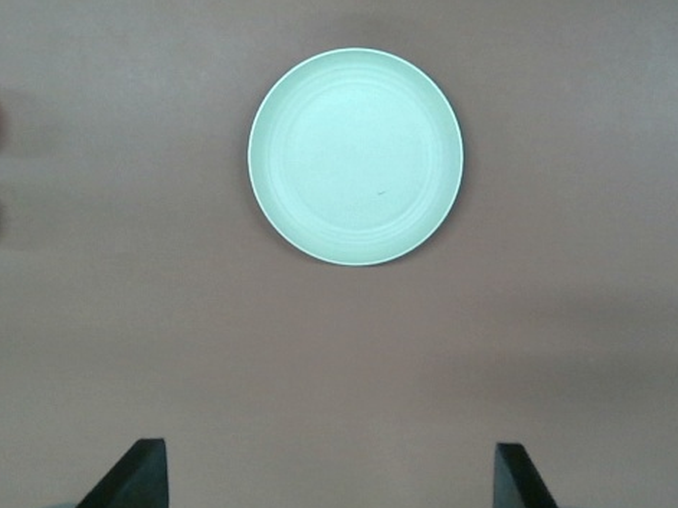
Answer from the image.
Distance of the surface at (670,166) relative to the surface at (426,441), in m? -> 0.413 m.
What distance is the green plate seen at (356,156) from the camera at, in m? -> 0.599 m.
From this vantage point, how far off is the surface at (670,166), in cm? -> 57.7 cm.
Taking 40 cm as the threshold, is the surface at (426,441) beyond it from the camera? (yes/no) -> Yes.
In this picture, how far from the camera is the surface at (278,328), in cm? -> 64.8 cm.
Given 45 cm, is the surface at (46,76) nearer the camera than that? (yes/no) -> No.
